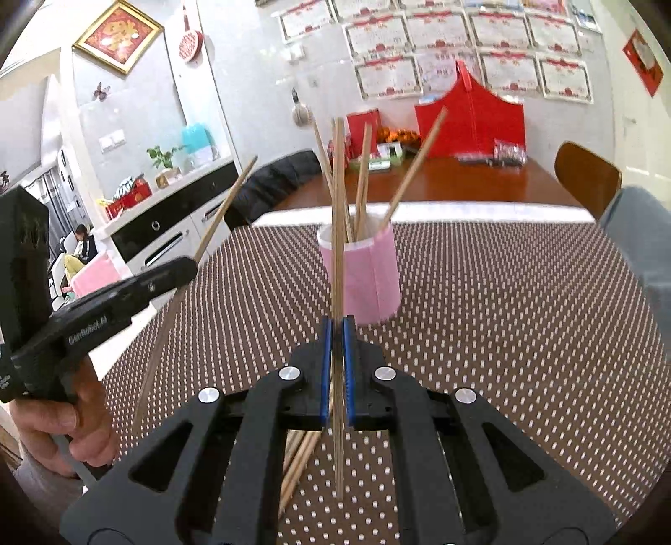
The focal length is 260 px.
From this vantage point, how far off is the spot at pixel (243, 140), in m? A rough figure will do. 1.33 metres.
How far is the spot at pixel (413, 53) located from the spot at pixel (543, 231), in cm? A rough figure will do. 91 centimetres.
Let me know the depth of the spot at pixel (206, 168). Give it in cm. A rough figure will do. 123 centimetres.
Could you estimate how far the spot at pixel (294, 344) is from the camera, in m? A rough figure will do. 0.30 metres.
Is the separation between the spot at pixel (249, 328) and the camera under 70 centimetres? Yes.
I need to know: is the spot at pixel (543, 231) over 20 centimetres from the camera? Yes.
